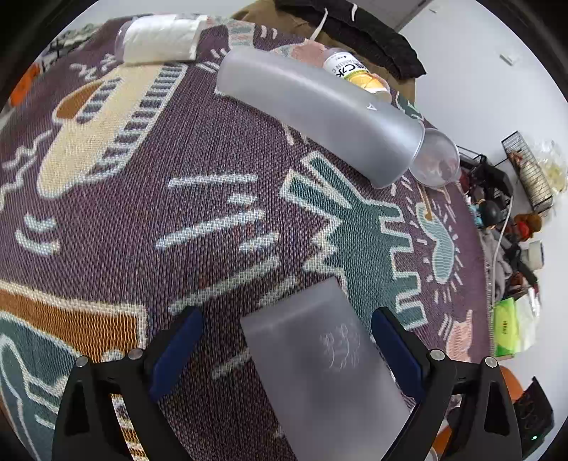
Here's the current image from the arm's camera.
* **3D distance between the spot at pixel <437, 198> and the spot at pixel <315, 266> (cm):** 29.3
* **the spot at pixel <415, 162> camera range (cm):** 26.8
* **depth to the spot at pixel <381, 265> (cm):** 18.6
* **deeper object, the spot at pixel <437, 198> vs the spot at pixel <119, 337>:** spot at pixel <437, 198>
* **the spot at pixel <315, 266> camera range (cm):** 15.7
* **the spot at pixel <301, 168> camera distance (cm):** 18.2
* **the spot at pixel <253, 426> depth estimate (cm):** 10.2
